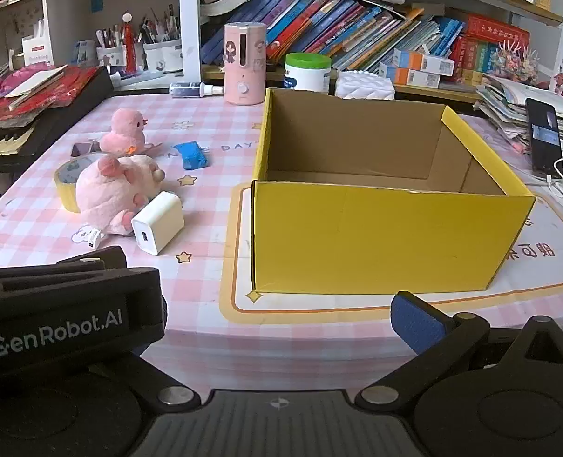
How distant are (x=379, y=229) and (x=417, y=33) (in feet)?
2.302

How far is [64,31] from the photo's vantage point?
0.714m

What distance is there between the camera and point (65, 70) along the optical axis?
2.173 feet

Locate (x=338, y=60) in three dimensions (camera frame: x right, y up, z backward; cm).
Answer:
(13.9, 40.4, -76.3)

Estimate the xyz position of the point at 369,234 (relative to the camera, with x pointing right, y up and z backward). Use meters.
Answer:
(0.068, -0.005, -0.264)

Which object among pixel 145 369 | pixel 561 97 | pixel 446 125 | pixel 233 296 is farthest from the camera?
pixel 561 97

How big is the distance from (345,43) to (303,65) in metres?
0.206

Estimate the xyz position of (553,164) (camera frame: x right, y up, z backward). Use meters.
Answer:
(0.508, 0.112, -0.495)

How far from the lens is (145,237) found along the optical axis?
0.328 metres

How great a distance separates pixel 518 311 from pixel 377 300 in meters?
0.162

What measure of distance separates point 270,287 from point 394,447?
0.866 ft

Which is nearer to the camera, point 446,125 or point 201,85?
point 446,125

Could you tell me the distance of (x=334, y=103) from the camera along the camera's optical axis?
407mm

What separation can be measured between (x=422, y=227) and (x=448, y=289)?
0.315 feet

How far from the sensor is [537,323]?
7.8cm

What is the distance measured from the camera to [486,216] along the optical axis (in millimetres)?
253

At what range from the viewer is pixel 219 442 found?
46mm

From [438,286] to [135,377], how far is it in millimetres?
306

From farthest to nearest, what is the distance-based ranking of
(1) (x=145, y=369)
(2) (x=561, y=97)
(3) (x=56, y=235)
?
(2) (x=561, y=97) > (3) (x=56, y=235) > (1) (x=145, y=369)

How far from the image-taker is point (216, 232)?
371 mm

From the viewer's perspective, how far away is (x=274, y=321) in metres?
0.290

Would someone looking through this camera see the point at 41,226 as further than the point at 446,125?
No

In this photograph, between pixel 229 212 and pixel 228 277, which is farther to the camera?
pixel 229 212
